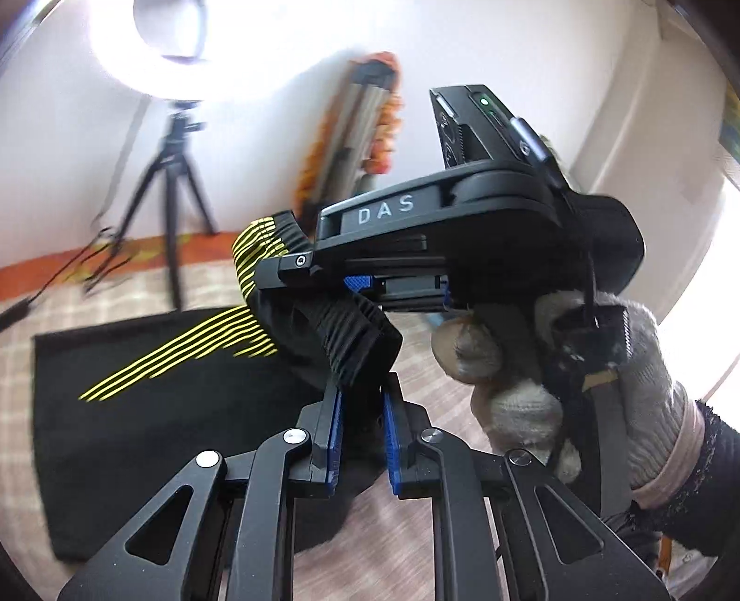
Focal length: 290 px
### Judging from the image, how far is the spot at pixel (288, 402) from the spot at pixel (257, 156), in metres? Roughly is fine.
About 0.33 metres.

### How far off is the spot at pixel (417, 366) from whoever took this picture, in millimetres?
Around 334 millimetres.

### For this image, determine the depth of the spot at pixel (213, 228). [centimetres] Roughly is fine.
About 37 centimetres from the camera.

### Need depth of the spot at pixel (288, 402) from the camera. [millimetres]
I'd estimate 221 millimetres.

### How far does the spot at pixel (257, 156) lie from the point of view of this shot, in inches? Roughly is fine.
It's about 14 inches away.

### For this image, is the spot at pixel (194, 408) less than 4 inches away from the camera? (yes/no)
No

